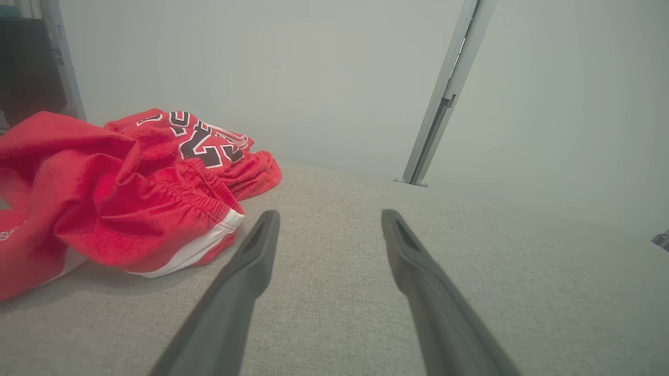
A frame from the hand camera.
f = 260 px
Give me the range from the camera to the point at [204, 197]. 21.8 centimetres
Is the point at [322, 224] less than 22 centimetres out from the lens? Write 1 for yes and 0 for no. 0
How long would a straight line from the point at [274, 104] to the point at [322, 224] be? 47.9 centimetres
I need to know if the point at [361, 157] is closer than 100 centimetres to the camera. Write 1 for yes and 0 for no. 1
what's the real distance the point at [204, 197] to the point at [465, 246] 29.8 centimetres
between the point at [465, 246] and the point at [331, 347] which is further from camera the point at [465, 246]
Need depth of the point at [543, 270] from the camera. 30.4 centimetres
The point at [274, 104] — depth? 68.7 centimetres
